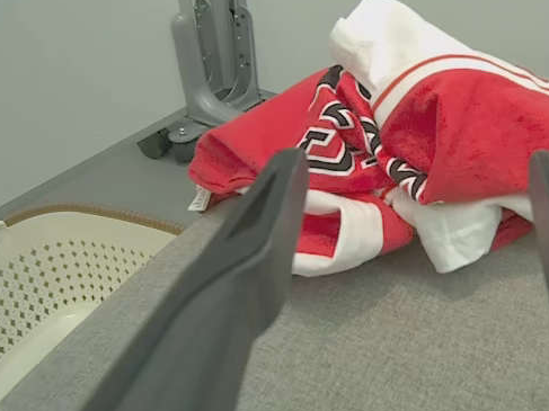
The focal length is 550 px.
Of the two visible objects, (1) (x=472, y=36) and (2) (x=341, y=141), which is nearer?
(2) (x=341, y=141)

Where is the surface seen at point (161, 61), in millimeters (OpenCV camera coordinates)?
(-176, -235, 921)

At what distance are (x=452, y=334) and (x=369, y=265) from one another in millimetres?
59

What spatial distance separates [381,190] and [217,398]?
0.204m

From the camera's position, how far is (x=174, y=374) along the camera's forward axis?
0.069m

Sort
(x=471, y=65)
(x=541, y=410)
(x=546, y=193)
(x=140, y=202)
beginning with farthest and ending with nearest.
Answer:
(x=140, y=202), (x=471, y=65), (x=541, y=410), (x=546, y=193)

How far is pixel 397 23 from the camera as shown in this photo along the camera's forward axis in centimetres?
27.6

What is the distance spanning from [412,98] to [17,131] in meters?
0.676

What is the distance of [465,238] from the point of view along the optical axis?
245 mm

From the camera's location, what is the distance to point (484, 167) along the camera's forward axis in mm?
228

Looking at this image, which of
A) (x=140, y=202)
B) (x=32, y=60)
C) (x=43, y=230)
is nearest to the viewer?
(x=43, y=230)

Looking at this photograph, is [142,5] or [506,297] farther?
[142,5]

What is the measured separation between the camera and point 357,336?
0.258m

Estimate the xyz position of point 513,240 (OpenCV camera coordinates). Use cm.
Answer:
(12.9, 2.0, 28.3)

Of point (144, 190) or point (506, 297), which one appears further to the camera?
point (144, 190)

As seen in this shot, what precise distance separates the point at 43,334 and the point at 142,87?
1.279 ft

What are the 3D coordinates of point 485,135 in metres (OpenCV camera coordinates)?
(0.092, -0.030, 0.228)

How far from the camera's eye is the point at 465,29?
2.517 ft

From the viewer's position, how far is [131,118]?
92.3 centimetres

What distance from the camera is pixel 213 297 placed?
3.04 inches

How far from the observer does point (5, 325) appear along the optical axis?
686 millimetres

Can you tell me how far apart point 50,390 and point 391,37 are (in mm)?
217

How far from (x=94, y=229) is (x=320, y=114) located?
1.596ft
